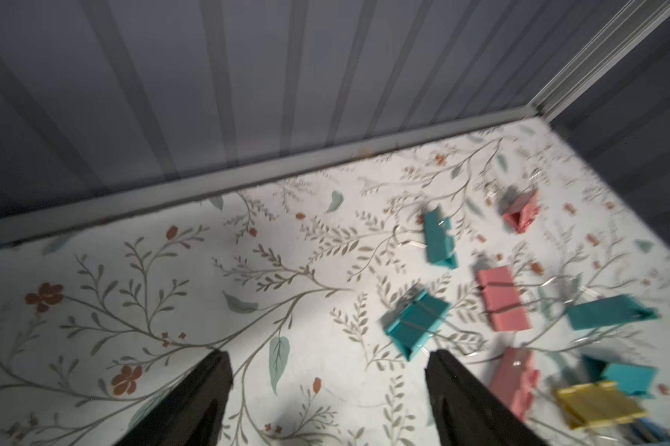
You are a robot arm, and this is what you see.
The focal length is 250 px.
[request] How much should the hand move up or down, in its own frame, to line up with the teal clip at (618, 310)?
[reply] Down by 6.7 cm
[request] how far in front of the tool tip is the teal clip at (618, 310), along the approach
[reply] 9.0 cm
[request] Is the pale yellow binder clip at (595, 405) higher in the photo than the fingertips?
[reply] No
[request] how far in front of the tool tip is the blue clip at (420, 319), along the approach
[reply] 7.8 cm
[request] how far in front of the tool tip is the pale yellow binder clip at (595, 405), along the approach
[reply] 4.8 cm
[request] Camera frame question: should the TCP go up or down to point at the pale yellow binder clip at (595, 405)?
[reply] Down
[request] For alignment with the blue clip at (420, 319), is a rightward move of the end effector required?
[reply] Yes
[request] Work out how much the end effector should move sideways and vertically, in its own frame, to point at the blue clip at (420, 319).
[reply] Right by 7.2 cm and down by 6.3 cm
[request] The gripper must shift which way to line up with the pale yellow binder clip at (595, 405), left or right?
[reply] Right
